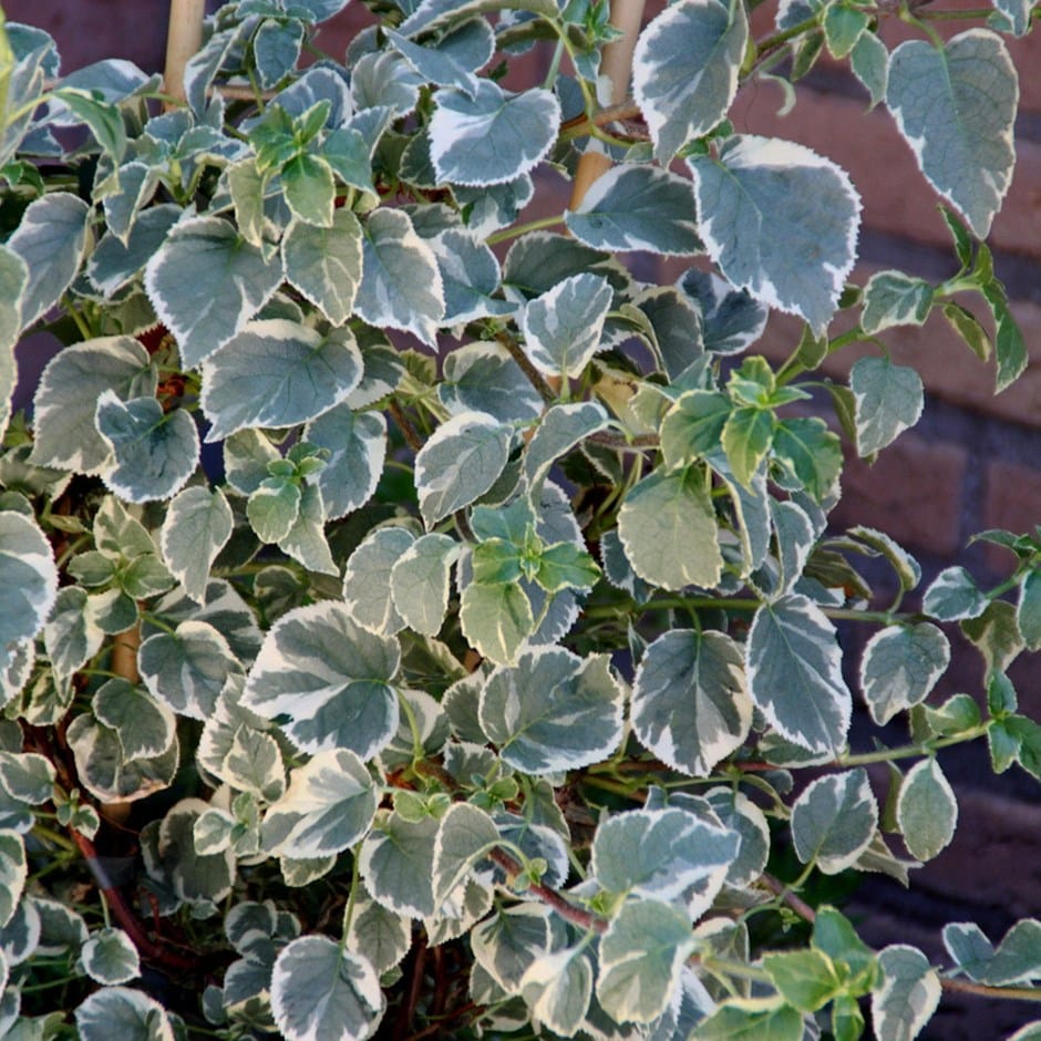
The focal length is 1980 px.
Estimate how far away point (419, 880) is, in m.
0.646
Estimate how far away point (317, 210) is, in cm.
58.2
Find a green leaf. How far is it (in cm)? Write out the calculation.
Pixel: (959, 117)
Edges: (944, 47), (983, 237)
Size in the image = √((983 − 944)² + (237 − 47)²) = 194 px
Physical size ≈ 5.8 cm
Depth = focal length × physical size / size in the image = 1980 × 5.8 / 194 = 59.2 cm
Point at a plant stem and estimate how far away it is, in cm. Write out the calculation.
Pixel: (911, 749)
Edges: (836, 765), (989, 728)
Size in the image = √((989 − 836)² + (765 − 728)²) = 157 px
Physical size ≈ 5.3 cm
Depth = focal length × physical size / size in the image = 1980 × 5.3 / 157 = 66.8 cm
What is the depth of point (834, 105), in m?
0.887
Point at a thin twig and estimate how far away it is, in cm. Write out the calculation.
Pixel: (126, 911)
Edges: (69, 830), (172, 968)
Size in the image = √((172 − 69)² + (968 − 830)²) = 172 px
Physical size ≈ 6.3 cm
Depth = focal length × physical size / size in the image = 1980 × 6.3 / 172 = 72.5 cm
